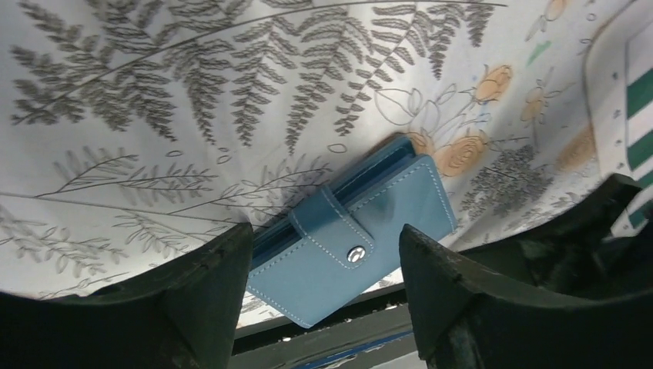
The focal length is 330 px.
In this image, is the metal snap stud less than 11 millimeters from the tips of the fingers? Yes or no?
no
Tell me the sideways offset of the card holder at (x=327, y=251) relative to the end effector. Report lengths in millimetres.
right 2
